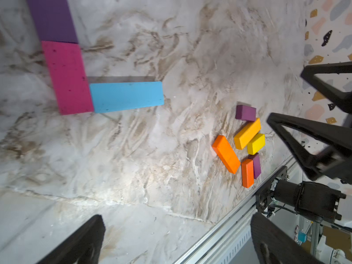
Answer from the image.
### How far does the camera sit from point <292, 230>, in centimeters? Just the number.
65.7

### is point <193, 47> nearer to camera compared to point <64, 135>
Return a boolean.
False

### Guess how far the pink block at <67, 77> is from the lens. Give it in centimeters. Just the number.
14.3

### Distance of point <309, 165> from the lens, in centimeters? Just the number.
15.5

